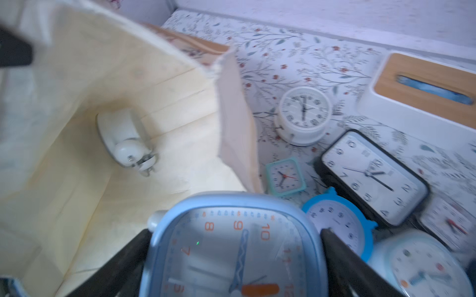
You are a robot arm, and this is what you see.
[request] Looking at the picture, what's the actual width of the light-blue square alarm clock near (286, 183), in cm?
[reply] 6.5cm
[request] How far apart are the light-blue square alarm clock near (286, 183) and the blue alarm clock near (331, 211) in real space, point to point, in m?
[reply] 0.081m
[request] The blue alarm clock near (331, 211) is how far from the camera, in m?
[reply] 0.274m
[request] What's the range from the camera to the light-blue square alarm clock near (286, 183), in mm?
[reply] 311mm
